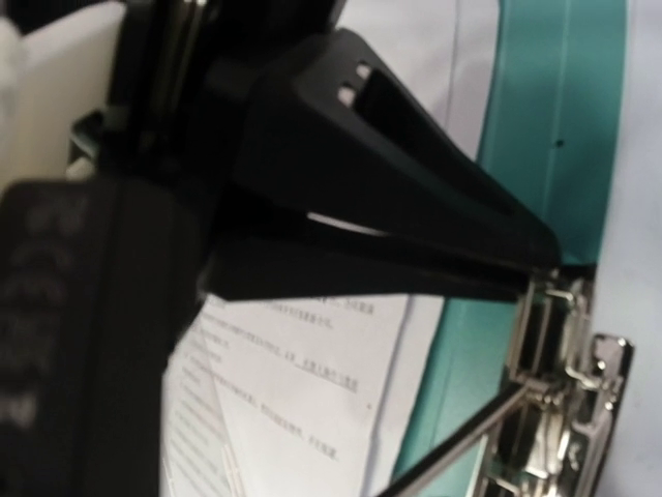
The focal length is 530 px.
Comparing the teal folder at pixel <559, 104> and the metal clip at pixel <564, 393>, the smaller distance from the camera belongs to the metal clip.
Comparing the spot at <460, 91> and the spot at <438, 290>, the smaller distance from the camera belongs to the spot at <438, 290>.
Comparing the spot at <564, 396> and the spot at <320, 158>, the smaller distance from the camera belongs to the spot at <320, 158>.
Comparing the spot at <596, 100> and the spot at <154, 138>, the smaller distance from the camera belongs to the spot at <154, 138>.
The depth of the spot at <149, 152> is 101 mm.
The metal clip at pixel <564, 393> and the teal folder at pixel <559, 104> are 79 mm apart.
